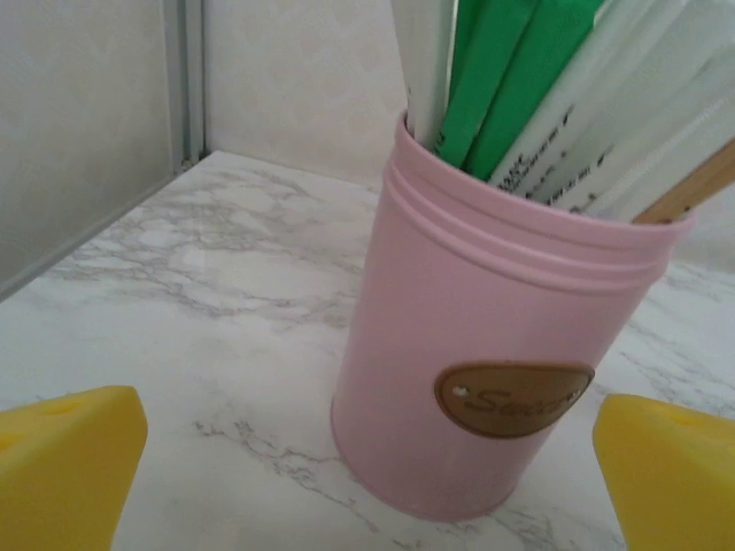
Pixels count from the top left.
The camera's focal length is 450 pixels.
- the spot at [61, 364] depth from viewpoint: 234 mm.
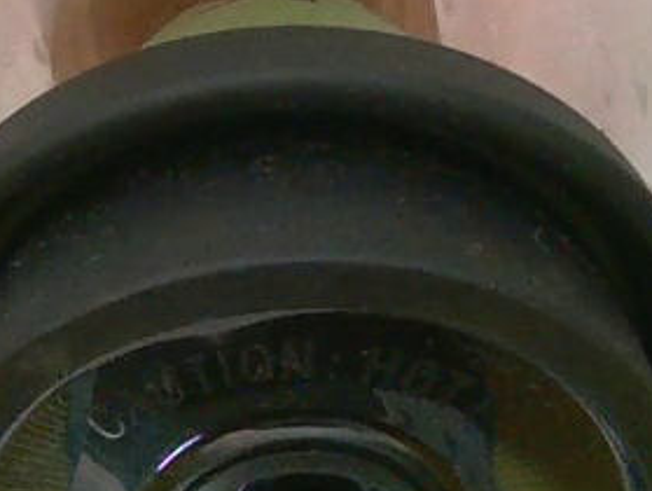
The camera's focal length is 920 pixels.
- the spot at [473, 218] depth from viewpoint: 74 mm.
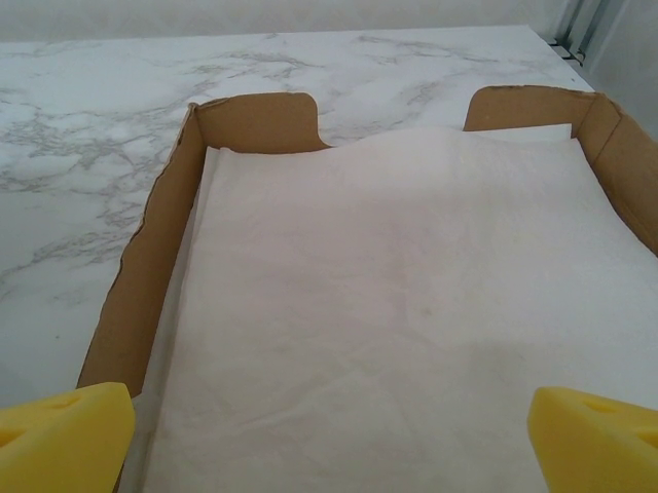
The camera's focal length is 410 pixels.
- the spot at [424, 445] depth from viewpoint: 122 mm.
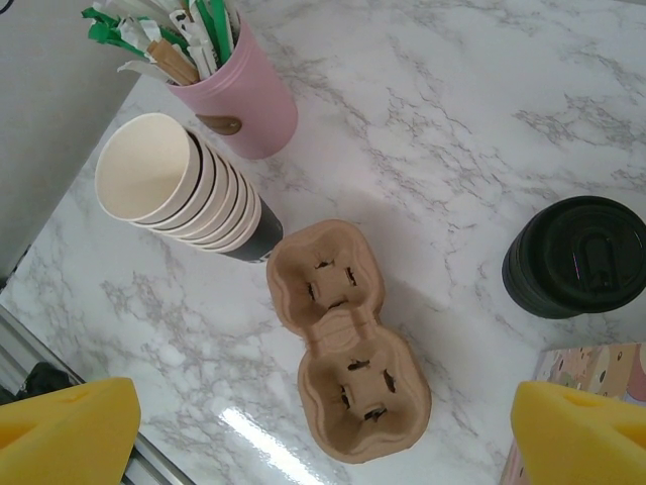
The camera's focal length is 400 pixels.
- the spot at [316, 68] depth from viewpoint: 541 mm.
